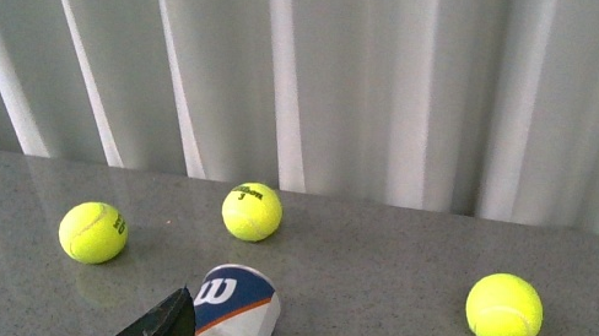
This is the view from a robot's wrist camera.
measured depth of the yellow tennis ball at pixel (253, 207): 56 centimetres
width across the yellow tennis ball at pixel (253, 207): 7 centimetres
